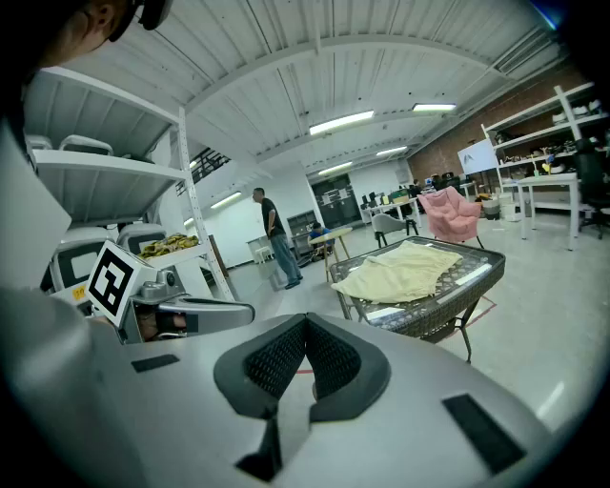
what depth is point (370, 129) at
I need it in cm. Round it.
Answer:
Somewhere near 311 centimeters.
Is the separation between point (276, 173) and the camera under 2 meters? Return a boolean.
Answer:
False
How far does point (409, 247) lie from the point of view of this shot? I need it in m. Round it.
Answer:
Roughly 0.67 meters.
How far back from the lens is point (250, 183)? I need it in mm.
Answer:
Approximately 4359 millimeters.
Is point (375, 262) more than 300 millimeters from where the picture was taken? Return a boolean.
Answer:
True
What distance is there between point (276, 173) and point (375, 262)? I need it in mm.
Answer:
About 4444 millimeters, straight-line.
